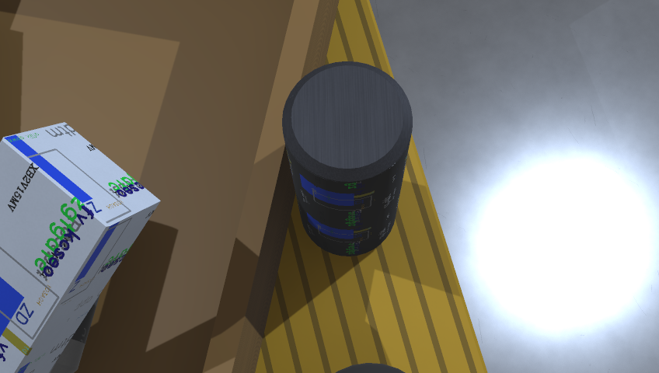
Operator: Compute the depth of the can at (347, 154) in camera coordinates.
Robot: 0.312 m
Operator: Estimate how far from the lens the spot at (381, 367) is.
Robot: 0.371 m
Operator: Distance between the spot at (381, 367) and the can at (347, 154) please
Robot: 0.115 m
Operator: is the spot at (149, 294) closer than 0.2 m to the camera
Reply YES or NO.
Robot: NO
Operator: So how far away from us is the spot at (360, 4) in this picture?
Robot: 0.486 m
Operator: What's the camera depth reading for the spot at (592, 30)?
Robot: 1.284 m
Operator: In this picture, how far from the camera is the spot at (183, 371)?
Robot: 0.416 m
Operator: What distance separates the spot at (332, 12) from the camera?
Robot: 0.464 m
